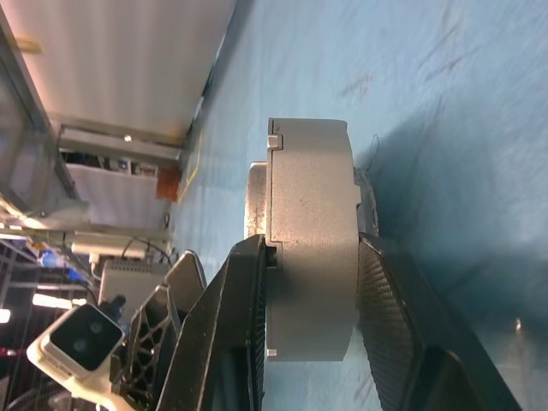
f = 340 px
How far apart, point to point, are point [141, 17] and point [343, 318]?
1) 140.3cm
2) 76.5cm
2) 76.5cm
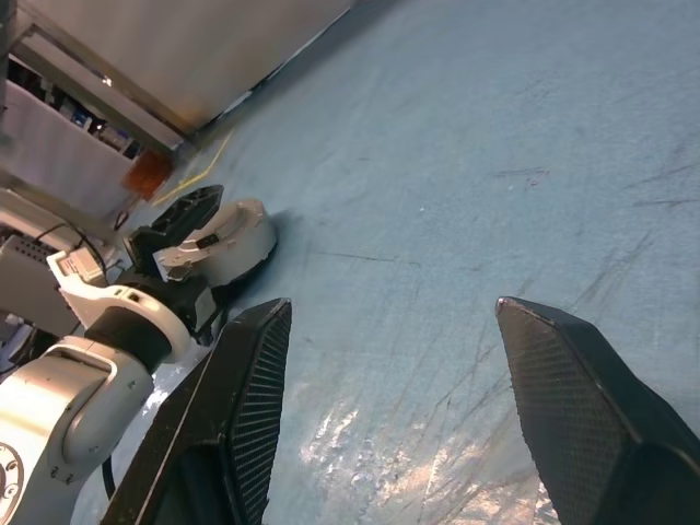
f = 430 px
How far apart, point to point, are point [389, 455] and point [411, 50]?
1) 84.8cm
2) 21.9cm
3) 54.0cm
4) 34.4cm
4) 34.4cm
